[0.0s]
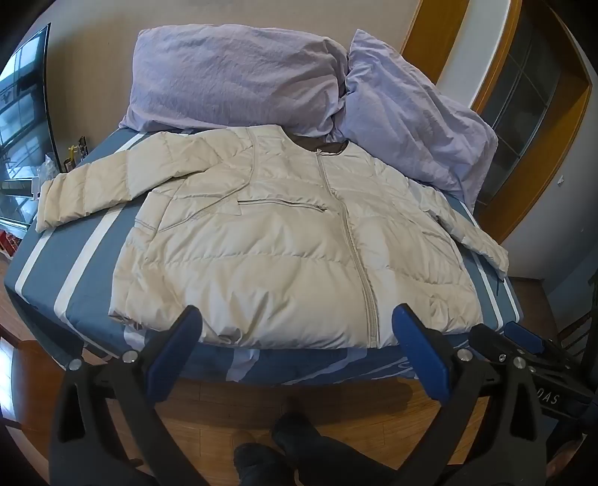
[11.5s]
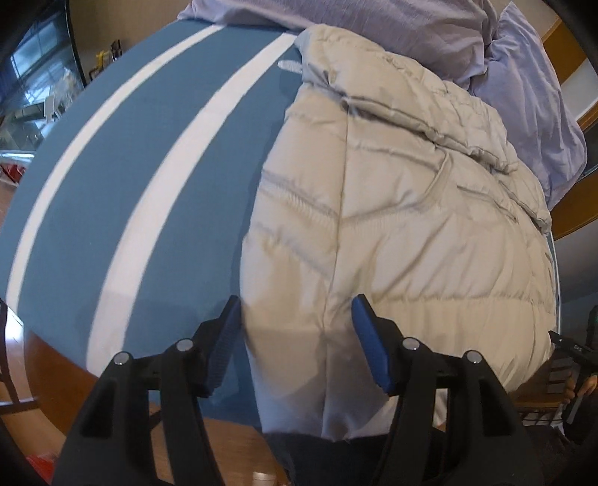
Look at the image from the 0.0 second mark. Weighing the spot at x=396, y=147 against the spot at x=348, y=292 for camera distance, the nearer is the spot at x=348, y=292.
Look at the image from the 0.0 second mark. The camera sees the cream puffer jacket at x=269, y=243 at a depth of 25 centimetres.
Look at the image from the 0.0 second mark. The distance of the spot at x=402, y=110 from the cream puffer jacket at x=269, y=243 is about 56 centimetres.
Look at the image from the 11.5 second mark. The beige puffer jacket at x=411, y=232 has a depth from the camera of 15 centimetres.
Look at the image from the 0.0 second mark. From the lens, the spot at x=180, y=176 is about 33 centimetres away.
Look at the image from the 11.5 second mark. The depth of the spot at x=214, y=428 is 11 centimetres.
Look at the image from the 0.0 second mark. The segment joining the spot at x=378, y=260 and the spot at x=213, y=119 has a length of 52 centimetres.
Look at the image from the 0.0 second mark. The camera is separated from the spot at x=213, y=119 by 50 centimetres.
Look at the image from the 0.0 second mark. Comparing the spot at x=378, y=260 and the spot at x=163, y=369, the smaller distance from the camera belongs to the spot at x=163, y=369.
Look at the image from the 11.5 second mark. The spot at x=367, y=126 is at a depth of 18 centimetres.
